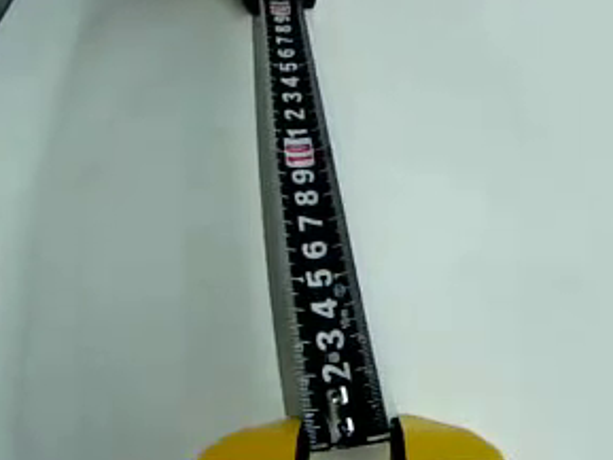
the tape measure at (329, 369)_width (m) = 0.03
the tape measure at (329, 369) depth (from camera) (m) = 0.12
